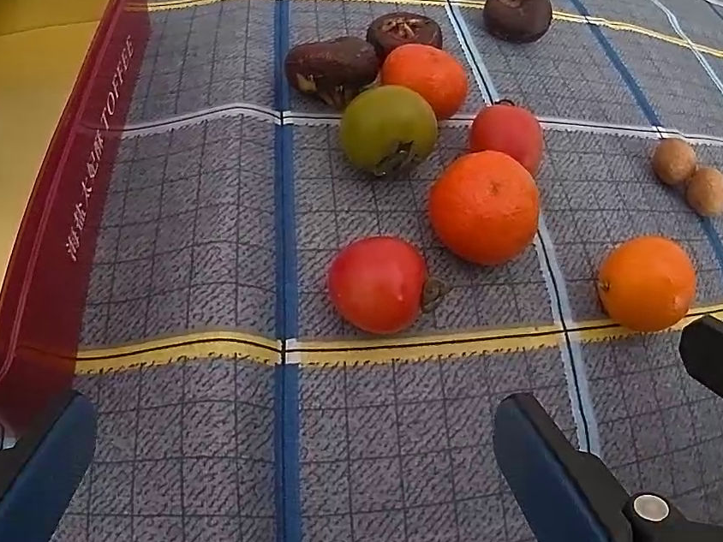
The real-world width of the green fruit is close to four centimetres.
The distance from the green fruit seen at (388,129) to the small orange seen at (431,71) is four centimetres.
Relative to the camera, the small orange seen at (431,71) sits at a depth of twenty-one centimetres.
